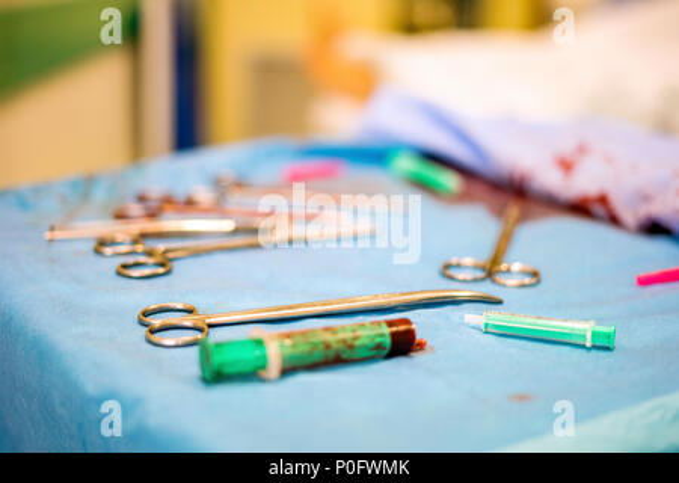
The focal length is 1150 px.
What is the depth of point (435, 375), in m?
0.579
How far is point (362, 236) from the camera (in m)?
0.784
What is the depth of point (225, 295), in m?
0.663
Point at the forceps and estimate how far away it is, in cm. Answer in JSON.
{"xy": [288, 311], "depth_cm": 62.7}
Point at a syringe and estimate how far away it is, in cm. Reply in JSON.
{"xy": [545, 328], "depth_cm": 61.6}
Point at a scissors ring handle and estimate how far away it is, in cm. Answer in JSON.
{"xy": [177, 325], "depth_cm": 61.1}
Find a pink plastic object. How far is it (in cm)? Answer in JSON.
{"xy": [313, 171], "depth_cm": 96.4}
